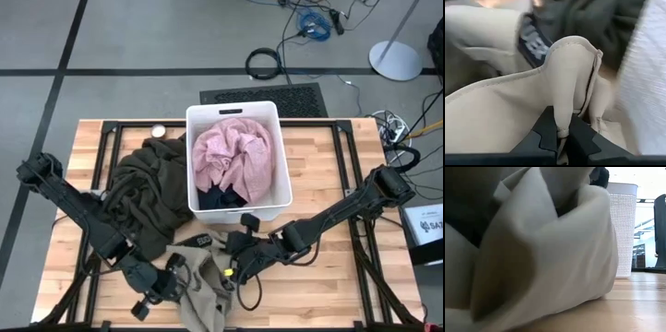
Input: Is the surface at x=542, y=11 or the surface at x=606, y=19 the nearer one?
a) the surface at x=542, y=11 b) the surface at x=606, y=19
Output: b) the surface at x=606, y=19
Input: Is the surface at x=646, y=13 or the surface at x=566, y=33 the nearer one?
a) the surface at x=646, y=13 b) the surface at x=566, y=33
Output: a) the surface at x=646, y=13
Input: Is the surface at x=599, y=81 or the surface at x=540, y=143 the nearer one?
a) the surface at x=599, y=81 b) the surface at x=540, y=143
Output: b) the surface at x=540, y=143
Input: Give me the depth of the surface at x=648, y=39.
a) 16 cm b) 8 cm c) 36 cm
Output: a) 16 cm
Input: What is the direct line distance between the surface at x=648, y=39 and the surface at x=542, y=11?
a) 35 cm b) 23 cm
Output: b) 23 cm
